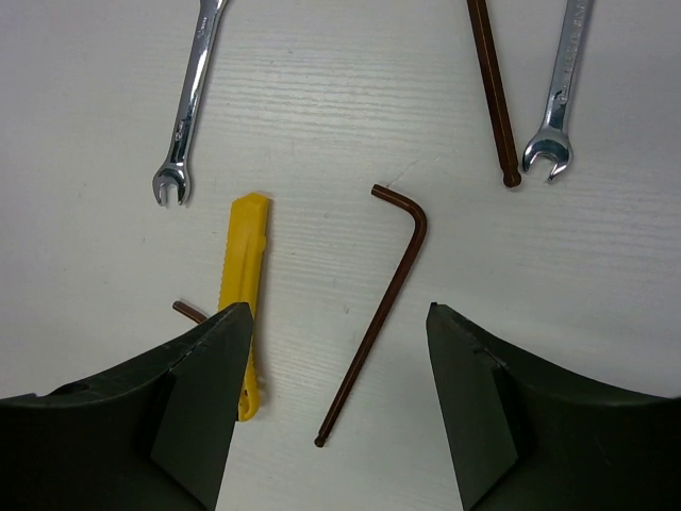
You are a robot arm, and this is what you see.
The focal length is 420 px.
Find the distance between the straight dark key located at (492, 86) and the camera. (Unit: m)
0.189 m
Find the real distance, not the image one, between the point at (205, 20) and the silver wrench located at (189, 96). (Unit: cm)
4.2 cm
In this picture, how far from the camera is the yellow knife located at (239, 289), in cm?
23.0 cm
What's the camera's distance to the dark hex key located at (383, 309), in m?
0.213 m
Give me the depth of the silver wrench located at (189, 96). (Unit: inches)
9.4 in
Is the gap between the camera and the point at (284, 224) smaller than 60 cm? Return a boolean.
True
